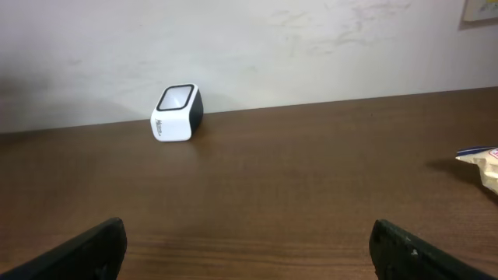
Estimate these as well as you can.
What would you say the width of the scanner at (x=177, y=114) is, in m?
0.115 metres
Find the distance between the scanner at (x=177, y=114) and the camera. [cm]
51.5 centimetres
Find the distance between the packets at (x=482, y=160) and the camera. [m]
0.301 metres
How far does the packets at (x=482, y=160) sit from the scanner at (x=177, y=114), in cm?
48.2 centimetres
